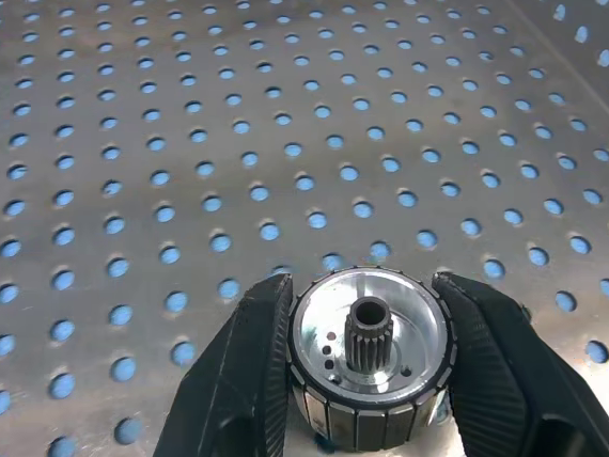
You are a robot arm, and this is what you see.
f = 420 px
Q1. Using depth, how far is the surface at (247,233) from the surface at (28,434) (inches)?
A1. 3.3 inches

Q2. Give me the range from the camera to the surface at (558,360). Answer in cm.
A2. 6.4 centimetres

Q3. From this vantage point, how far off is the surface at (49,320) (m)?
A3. 0.128 metres

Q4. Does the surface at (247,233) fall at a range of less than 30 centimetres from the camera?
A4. yes

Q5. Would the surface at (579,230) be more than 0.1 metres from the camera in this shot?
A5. yes

